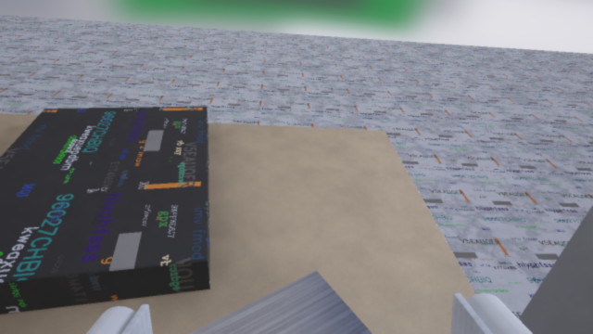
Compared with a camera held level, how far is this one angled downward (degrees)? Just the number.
32
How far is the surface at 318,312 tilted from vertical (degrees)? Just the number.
90
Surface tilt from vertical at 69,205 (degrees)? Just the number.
90
